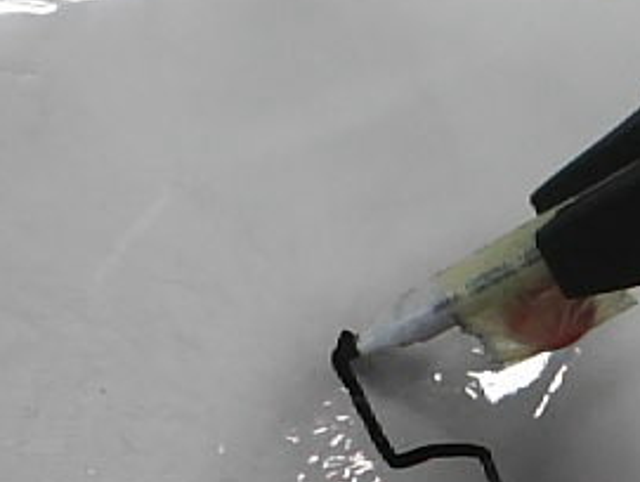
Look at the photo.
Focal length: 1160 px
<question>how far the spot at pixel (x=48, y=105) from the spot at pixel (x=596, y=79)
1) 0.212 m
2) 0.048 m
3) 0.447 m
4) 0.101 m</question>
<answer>1</answer>
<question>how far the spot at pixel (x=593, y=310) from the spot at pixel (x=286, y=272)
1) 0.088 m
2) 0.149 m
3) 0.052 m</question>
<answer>1</answer>
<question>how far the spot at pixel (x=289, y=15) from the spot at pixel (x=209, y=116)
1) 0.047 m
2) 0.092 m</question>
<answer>1</answer>
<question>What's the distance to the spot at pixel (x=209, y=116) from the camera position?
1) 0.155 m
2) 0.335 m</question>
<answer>2</answer>
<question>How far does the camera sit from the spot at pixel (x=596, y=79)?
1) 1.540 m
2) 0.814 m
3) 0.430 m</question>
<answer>3</answer>
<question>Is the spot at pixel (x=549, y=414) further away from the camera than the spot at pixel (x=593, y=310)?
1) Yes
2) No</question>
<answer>1</answer>
